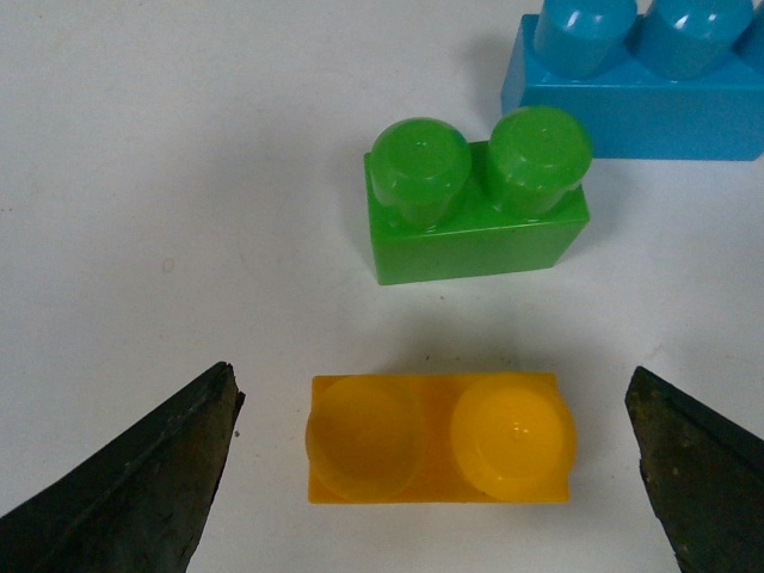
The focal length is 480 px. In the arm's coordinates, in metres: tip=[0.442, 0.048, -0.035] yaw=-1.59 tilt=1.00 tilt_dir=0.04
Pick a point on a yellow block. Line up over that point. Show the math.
Yellow block: pixel (436, 441)
Spot straight below the gripper: (427, 398)
Offset right in the picture ≈ 0.001 m
Offset up in the picture ≈ -0.010 m
Picture right, in the arm's axes = (cos(yaw), sin(yaw)) = (cos(-1.59), sin(-1.59)) = (-0.019, -1.000)
Picture up, in the arm's axes = (-sin(yaw), cos(yaw)) = (1.000, -0.019)
Move = offset right × picture right + offset up × picture up = 0.001 × (-0.019, -1.000) + (-0.010) × (1.000, -0.019) = (-0.010, -0.001) m
Goal = tip + move = (0.442, 0.048) + (-0.010, -0.001) = (0.432, 0.047) m
Distance to move = √((-0.010)² + (-0.001)²) = 0.010 m
Lined up before the move (within 0.02 m)? 0.010 < 0.02, so yes
